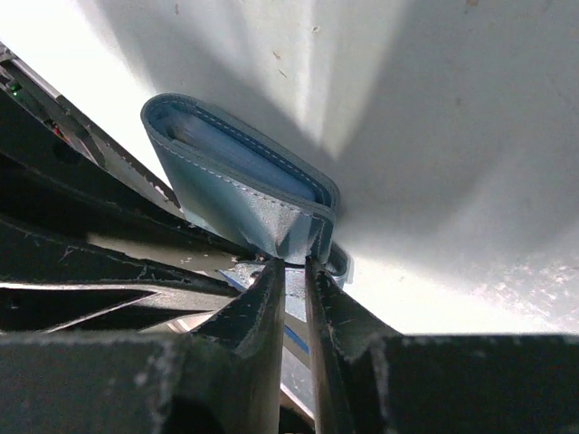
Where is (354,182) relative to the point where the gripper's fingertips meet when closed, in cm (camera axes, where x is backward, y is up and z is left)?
(4.1, 2.7, -1.6)

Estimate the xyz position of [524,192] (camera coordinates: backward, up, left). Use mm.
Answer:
(-71, 5, -43)

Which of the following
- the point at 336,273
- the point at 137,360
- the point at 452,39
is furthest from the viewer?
the point at 336,273

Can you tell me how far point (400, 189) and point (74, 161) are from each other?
0.11m

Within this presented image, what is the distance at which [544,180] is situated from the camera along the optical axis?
66 mm

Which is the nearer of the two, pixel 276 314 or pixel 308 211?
pixel 276 314

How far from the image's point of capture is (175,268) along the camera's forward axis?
139 mm

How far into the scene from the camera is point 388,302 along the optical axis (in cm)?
14.5

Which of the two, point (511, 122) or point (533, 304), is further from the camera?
point (533, 304)

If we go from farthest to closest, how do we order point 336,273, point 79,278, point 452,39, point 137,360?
point 336,273
point 79,278
point 452,39
point 137,360

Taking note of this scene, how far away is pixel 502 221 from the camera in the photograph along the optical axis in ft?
0.26

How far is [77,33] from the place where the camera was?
0.625ft

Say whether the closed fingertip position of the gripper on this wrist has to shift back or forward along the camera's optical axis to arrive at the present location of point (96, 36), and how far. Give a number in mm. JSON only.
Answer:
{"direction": "forward", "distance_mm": 25}

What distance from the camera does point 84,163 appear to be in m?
0.14

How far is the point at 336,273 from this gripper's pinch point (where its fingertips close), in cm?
1.7

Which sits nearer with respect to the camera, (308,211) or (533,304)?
(533,304)

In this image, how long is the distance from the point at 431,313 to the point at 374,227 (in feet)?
0.12

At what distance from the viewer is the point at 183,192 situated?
146 mm

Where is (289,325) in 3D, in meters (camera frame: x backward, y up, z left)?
(-0.284, -0.080, 0.000)

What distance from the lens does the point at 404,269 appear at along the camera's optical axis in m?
0.12

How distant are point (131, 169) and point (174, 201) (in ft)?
0.19

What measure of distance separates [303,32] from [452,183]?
0.149 feet

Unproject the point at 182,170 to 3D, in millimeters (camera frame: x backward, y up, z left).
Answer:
(-134, 16, 37)

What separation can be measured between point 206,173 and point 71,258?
0.05 meters

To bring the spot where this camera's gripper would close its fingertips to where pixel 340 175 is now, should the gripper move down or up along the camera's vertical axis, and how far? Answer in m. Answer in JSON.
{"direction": "up", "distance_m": 0.030}

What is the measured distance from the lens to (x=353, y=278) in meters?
0.15

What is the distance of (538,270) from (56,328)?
0.15 m
